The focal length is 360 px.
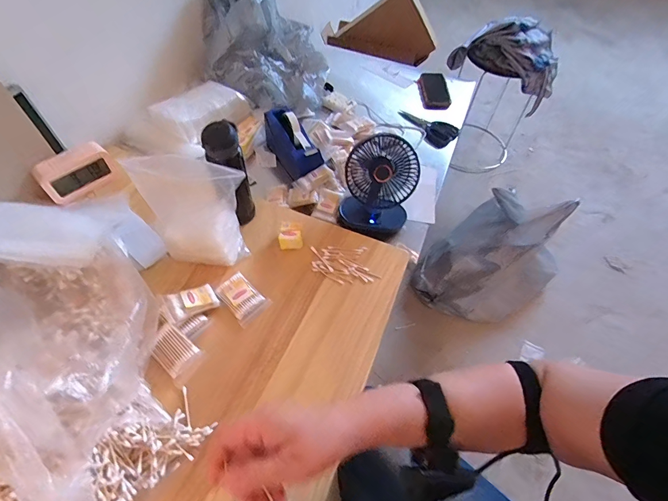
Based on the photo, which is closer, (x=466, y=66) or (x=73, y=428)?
(x=73, y=428)

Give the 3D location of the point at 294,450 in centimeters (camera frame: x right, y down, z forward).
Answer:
(-3.2, 16.2, 29.1)

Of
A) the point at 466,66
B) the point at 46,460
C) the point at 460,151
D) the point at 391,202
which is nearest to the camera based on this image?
the point at 46,460

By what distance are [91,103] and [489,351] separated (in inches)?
91.23

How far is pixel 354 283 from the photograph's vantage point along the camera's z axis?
68.3 centimetres

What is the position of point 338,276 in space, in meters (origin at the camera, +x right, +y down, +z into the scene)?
(0.009, 0.049, 0.687)

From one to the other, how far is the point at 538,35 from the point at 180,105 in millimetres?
1303

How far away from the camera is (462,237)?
1217 mm

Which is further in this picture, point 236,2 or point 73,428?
point 236,2

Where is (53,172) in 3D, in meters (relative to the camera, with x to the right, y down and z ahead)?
(-0.553, -0.153, 0.706)

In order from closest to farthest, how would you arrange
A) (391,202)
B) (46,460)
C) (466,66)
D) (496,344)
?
(46,460)
(391,202)
(496,344)
(466,66)

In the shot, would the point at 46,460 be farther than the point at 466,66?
No

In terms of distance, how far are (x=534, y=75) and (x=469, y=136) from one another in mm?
465

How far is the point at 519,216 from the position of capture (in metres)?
1.06

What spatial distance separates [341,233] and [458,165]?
3.750 feet

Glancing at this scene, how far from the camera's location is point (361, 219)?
796 mm

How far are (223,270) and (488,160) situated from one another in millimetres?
1491

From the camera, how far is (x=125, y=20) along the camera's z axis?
1736 millimetres

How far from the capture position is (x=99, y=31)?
1.74 metres

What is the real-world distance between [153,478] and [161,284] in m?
0.31

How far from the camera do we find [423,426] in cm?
33.2

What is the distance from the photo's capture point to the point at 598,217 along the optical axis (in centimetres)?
158.3

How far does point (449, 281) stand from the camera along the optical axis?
4.047ft
